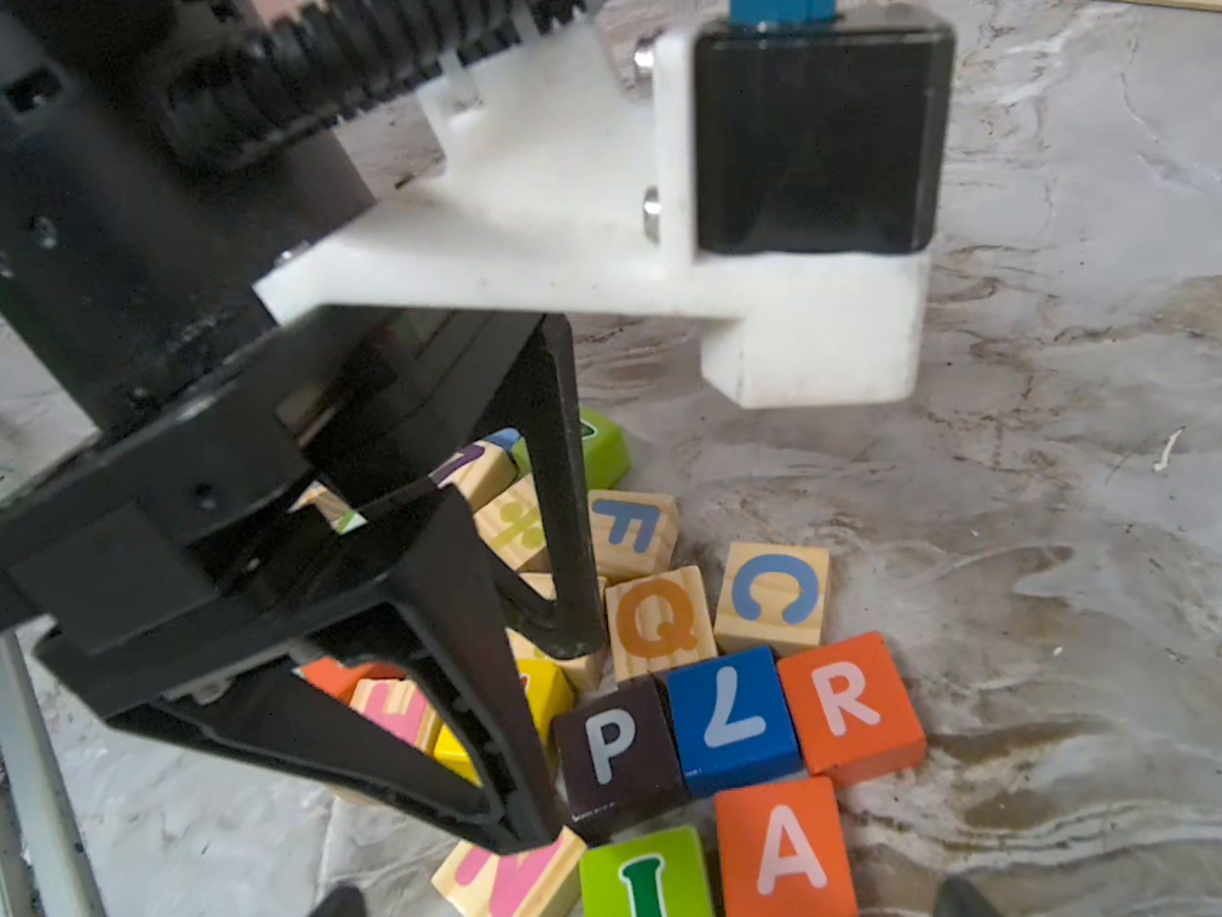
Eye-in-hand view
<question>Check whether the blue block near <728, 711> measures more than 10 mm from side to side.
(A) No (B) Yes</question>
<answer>B</answer>
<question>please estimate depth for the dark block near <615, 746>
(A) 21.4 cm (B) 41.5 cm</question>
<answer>A</answer>
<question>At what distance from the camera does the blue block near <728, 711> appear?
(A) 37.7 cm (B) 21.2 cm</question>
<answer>B</answer>
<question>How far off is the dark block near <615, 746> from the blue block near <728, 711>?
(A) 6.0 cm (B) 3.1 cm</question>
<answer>B</answer>
